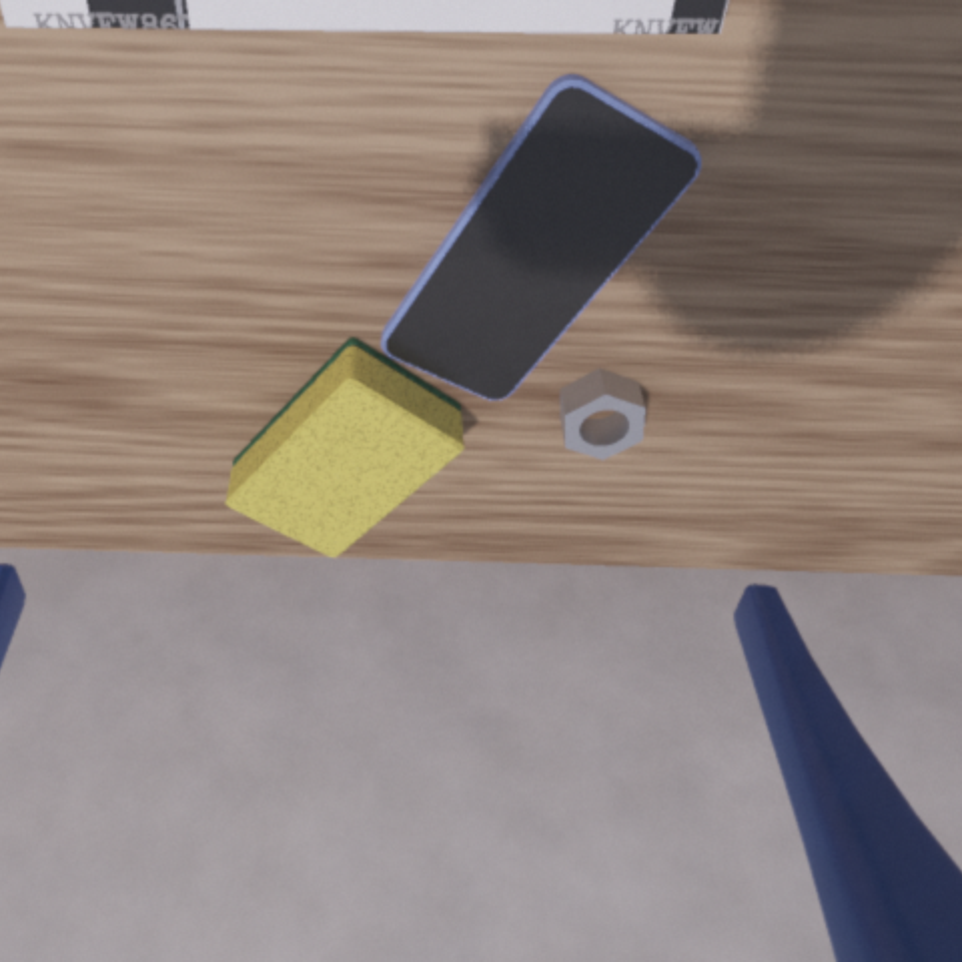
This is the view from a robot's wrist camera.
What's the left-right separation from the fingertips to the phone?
Right by 0.06 meters.
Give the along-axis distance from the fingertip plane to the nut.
0.29 meters.
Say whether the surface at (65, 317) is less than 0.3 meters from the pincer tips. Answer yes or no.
No.
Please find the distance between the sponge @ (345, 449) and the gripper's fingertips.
0.34 meters.
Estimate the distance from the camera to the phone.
0.41 meters.
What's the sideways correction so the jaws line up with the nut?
Right by 0.11 meters.
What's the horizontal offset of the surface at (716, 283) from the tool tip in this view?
Right by 0.15 meters.
